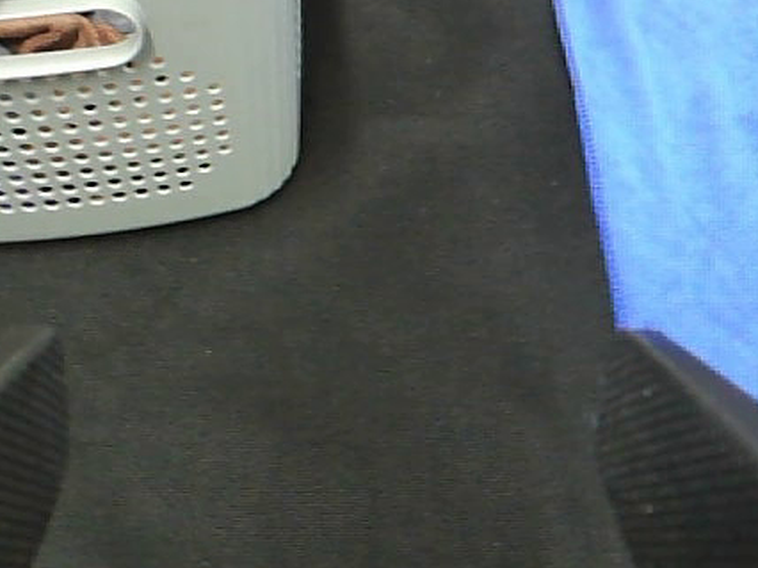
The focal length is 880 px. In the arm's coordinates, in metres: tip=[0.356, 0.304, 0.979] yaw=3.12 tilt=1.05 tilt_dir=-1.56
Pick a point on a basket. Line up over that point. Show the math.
Basket: pixel (164, 127)
Going straight down, the gripper lands: below the image
Gap right in the image ~ -0.077 m
Gap up in the image ~ 0.196 m
Image right, in the arm's axes = (cos(yaw), sin(yaw)) = (cos(3.12), sin(3.12)) = (-1.000, 0.022)
Image up, in the arm's axes = (-sin(yaw), cos(yaw)) = (-0.022, -1.000)
Move = gap right * image right + gap up * image up = -0.077 * (-1.000, 0.022) + 0.196 * (-0.022, -1.000) = (0.073, -0.198) m
Target = tip + move = (0.356, 0.304) + (0.073, -0.198) = (0.429, 0.106) m
Distance to move = sqrt(0.073**2 + (-0.198)**2) = 0.211 m
Lined up before the move (within 0.02 m)? 0.211 >= 0.02, so no
